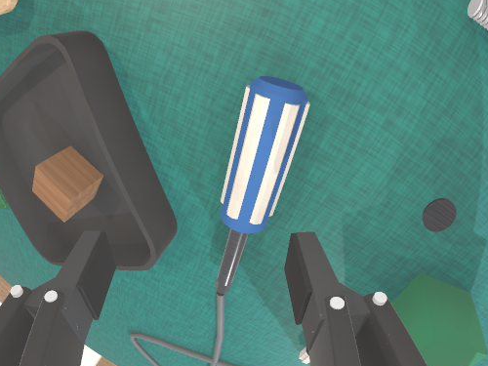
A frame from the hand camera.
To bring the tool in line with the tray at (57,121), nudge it left.
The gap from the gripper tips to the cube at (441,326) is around 13.2 centimeters.
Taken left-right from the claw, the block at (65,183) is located 8.5 centimeters left.
